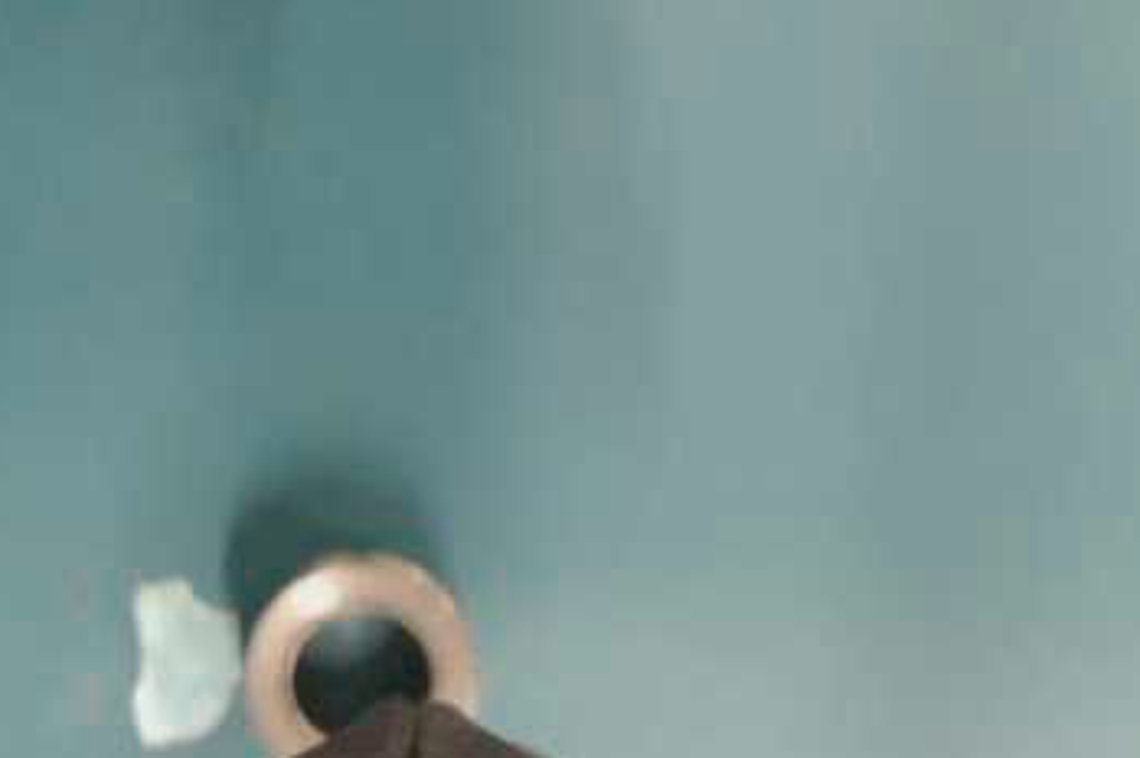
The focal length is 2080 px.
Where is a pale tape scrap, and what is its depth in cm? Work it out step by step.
Position in the image: (174, 661)
Endpoints: (186, 583), (186, 743)
Span in pixels = 743 - 583 = 160 px
Actual span ≈ 1.6 cm
Distance from the camera = focal length * actual span / span in pixels = 2080 * 1.6 / 160 = 20.8 cm
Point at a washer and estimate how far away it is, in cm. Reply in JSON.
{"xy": [360, 576], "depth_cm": 18.6}
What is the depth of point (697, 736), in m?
0.212
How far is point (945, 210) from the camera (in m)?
0.206
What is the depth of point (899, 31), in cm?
20.4
